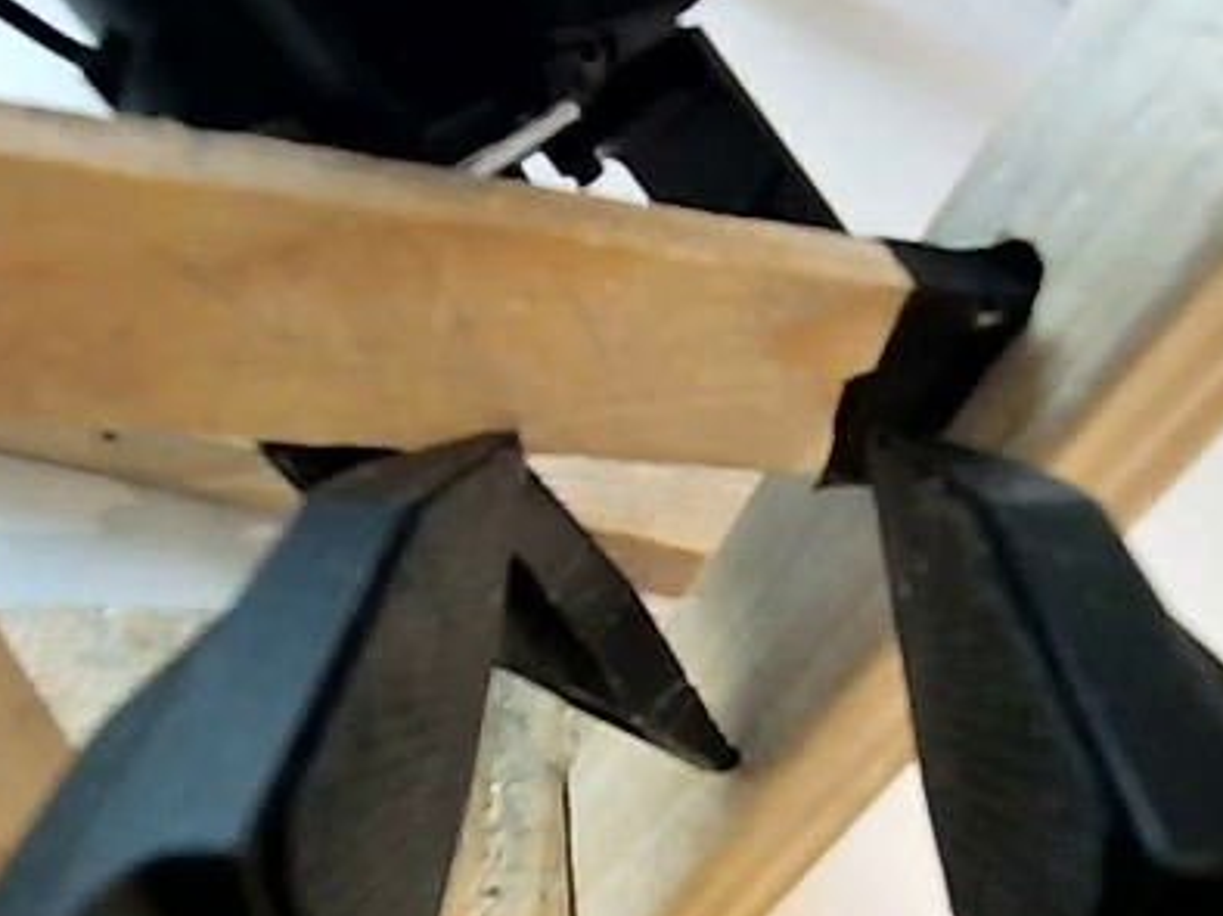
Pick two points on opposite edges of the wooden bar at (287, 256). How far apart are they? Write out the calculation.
True size ≈ 2.7 cm
Opposite edges: (264, 439), (301, 149)
Size in pixels = √((301 - 264)² + (439 - 149)²) = 292 px
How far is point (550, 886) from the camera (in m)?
0.16
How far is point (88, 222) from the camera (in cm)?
7.4
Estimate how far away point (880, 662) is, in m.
0.11
